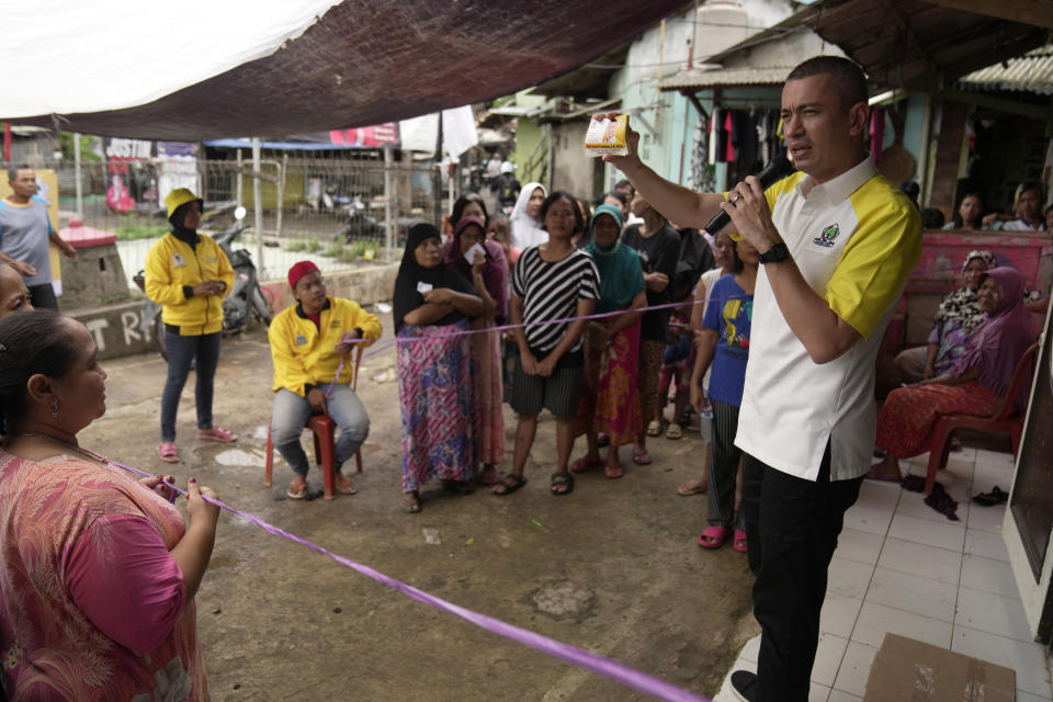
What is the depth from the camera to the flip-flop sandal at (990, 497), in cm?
464.5
